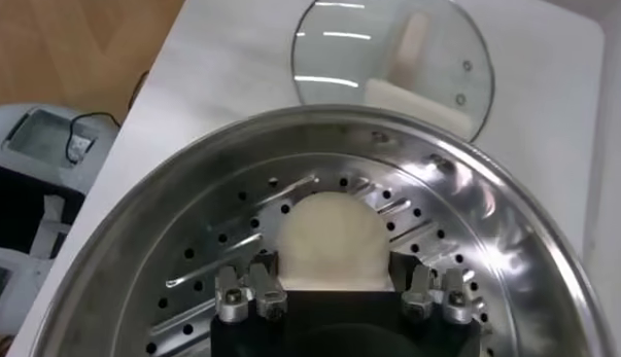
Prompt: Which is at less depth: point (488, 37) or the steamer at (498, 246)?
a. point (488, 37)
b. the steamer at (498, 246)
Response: b

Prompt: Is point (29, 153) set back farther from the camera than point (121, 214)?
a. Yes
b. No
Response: a

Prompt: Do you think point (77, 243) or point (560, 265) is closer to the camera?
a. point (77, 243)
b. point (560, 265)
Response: b

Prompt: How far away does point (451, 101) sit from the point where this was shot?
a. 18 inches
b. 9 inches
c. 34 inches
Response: a

